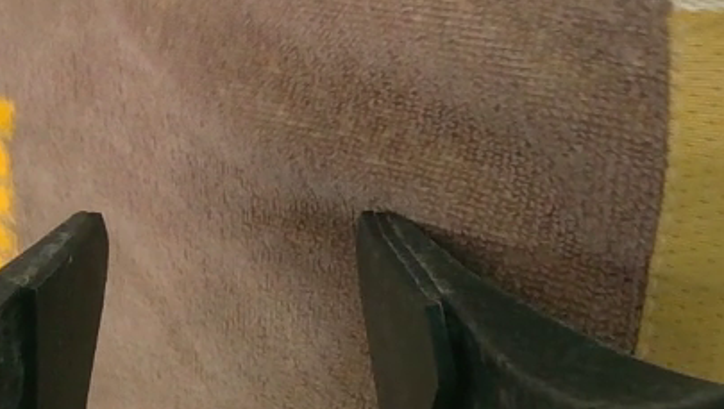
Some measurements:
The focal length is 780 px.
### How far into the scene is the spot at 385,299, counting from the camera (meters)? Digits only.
0.131

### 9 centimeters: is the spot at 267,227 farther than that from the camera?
yes

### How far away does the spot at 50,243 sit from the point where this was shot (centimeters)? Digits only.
11.8

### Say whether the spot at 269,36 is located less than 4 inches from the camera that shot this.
no

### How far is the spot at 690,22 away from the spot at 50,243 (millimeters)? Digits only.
101

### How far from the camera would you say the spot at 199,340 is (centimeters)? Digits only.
19.8

